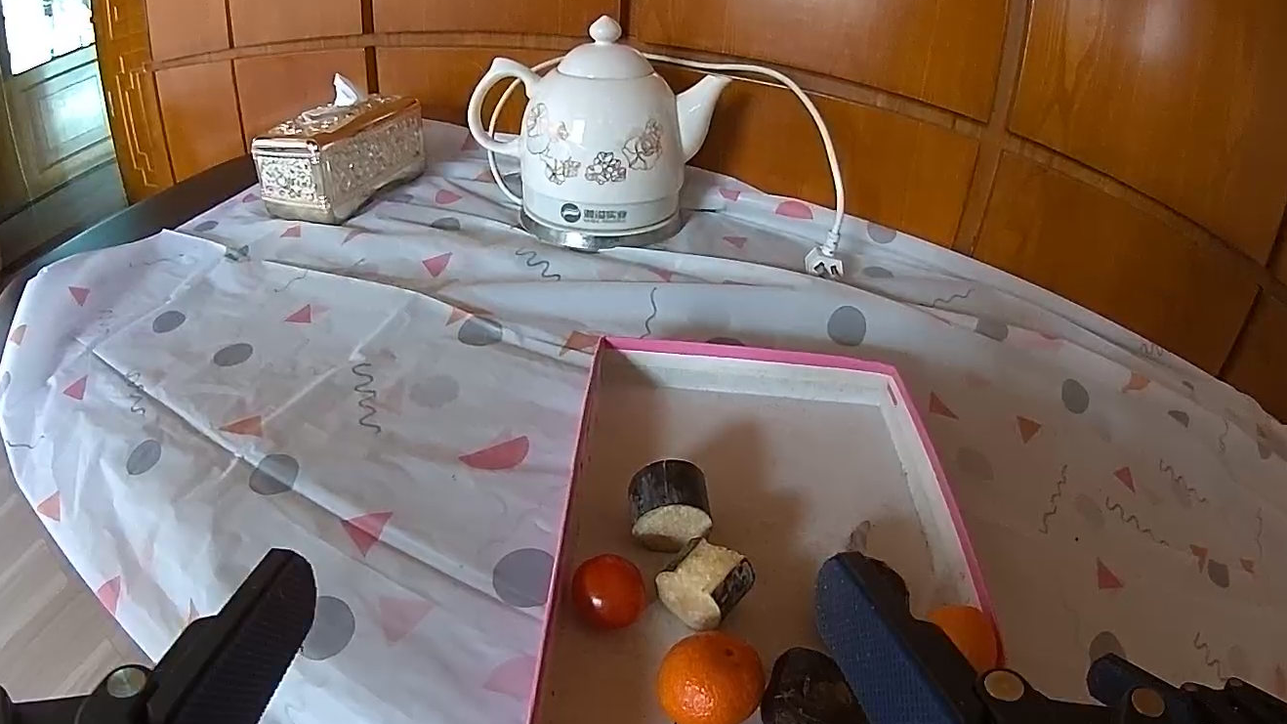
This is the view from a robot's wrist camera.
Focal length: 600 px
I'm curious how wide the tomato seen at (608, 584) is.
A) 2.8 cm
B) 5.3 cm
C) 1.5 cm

A

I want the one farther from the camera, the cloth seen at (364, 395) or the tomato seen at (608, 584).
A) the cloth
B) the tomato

A

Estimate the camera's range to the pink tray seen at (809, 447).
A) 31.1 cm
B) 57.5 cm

A

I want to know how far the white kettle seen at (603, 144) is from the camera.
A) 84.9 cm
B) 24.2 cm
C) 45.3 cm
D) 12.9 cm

C

